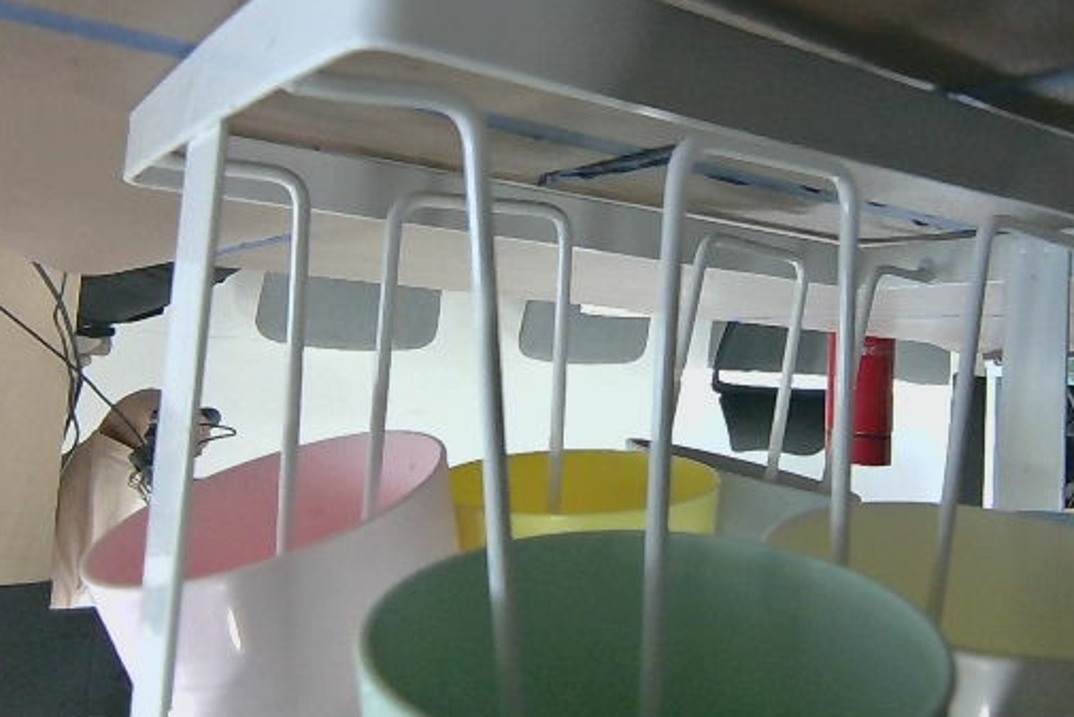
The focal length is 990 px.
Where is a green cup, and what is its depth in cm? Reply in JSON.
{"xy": [800, 673], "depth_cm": 15.2}
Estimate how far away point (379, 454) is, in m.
0.210
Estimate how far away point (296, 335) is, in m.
0.199
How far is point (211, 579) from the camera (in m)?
0.178
